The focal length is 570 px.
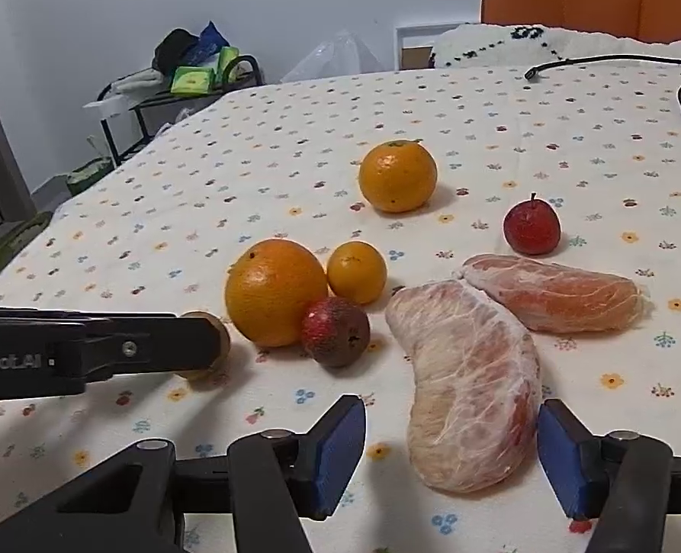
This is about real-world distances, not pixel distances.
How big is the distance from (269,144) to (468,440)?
0.316m

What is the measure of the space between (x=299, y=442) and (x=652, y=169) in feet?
0.845

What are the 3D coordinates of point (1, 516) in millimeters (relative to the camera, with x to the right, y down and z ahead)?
(-140, 92, 183)

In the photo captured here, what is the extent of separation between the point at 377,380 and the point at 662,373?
0.330 feet

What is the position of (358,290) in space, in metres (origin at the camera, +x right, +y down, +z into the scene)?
(0.007, 0.006, 0.228)

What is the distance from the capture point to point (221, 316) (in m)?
0.254

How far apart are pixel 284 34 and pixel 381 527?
1.881m

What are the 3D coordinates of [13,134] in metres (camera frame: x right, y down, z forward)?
(-1.738, -0.708, 2.550)

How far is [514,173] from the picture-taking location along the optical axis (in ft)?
0.993

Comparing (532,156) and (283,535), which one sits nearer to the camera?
(283,535)

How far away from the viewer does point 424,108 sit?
41.4 centimetres

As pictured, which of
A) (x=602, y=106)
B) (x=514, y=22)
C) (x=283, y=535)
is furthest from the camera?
(x=514, y=22)

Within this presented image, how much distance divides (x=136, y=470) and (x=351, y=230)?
214 mm

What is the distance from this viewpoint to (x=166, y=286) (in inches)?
11.26

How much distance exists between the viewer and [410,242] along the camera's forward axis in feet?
0.878

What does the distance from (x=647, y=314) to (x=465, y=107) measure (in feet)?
0.835

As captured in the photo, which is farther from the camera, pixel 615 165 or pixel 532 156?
pixel 532 156

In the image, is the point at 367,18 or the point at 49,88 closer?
the point at 367,18

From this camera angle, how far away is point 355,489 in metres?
0.167

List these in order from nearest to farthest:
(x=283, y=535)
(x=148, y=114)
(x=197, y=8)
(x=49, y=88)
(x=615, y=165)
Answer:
(x=283, y=535), (x=615, y=165), (x=197, y=8), (x=148, y=114), (x=49, y=88)

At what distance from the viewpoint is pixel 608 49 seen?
68.9 centimetres

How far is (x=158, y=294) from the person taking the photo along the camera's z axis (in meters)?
0.283

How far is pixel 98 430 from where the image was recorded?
0.212 meters
